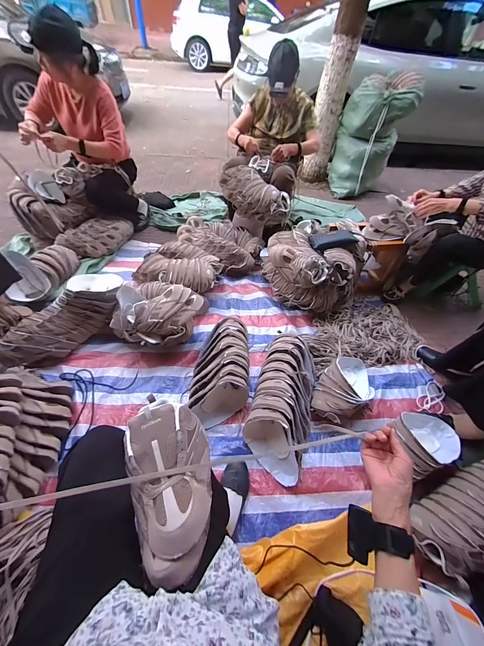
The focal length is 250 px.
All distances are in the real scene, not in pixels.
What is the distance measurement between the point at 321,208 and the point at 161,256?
1.60 meters

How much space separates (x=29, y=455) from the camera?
0.79 m

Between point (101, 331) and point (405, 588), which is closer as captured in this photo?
point (405, 588)

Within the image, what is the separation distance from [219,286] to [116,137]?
1044 mm

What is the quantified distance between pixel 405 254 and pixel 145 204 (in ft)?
5.89

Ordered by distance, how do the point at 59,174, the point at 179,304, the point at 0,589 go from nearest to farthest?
the point at 0,589
the point at 179,304
the point at 59,174

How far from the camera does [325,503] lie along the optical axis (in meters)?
0.86

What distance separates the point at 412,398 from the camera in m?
1.13

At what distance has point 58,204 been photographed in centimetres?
145.2

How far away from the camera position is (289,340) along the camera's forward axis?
1072 millimetres

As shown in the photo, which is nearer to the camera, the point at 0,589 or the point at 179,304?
the point at 0,589

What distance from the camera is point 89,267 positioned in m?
1.50

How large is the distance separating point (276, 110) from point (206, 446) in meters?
1.97

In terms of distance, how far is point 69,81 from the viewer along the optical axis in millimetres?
1312

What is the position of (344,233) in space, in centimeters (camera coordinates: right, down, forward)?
(52.3, -45.6, 128.0)

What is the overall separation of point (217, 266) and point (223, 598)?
125.5 cm

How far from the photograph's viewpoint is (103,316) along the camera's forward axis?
1165 mm

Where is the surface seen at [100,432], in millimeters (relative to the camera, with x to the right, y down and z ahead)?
(-281, 218, 499)

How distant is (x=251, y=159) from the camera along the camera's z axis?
5.076 ft

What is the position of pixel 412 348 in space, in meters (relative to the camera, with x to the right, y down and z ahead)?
(0.868, 0.130, 1.273)

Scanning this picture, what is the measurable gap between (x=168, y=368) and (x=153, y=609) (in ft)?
2.79

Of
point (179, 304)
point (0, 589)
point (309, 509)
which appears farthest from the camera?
point (179, 304)
